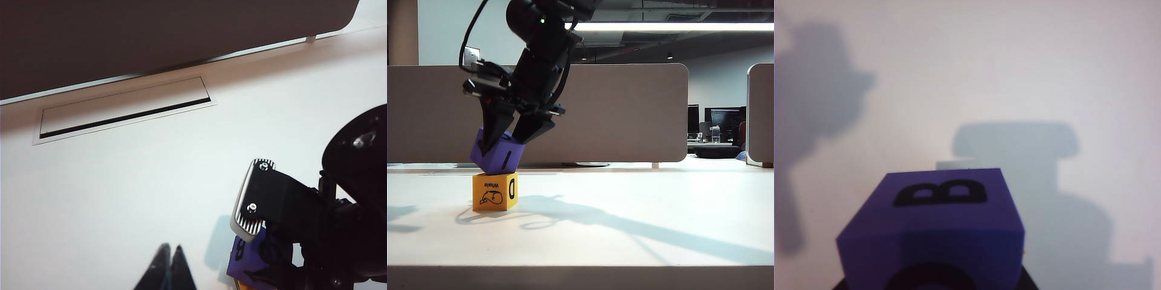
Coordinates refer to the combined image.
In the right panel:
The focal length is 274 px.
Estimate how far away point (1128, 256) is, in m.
0.172
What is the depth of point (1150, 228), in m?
0.174
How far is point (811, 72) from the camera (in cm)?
22.0
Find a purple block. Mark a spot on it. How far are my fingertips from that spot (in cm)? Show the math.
Where the fingertips would meet: pixel (945, 251), depth ≈ 9.6 cm
Purple block: pixel (933, 233), depth ≈ 7.9 cm
Ahead = object depth - fingertip depth = 7.9 - 9.6 = -1.7 cm
Right of the fingertips ≈ -0.2 cm
Down from the fingertips ≈ -1.2 cm
Straight-line distance = sqrt(ahead^2 + right^2 + down^2) = sqrt((-1.7)^2 + (-0.2)^2 + (-1.2)^2) = 2.1 cm
